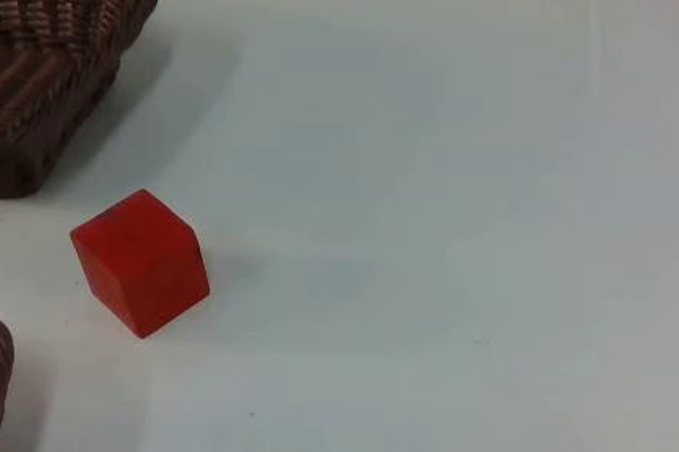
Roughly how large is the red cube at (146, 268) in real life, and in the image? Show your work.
True size ≈ 6.5 cm
Edges: (111, 208), (174, 316)
Size in the image = √((174 - 111)² + (316 - 208)²) = 125 px
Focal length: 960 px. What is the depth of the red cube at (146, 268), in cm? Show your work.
Distance from the camera = focal length × true size / size in the image = 960 × 6.5 / 125 = 49.9 cm
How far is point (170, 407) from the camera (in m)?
0.480
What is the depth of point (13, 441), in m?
0.474
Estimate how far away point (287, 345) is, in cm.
50.0
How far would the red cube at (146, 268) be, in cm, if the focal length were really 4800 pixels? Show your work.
Distance from the camera = focal length × true size / size in the image = 4800 × 6.5 / 125 = 249.6 cm
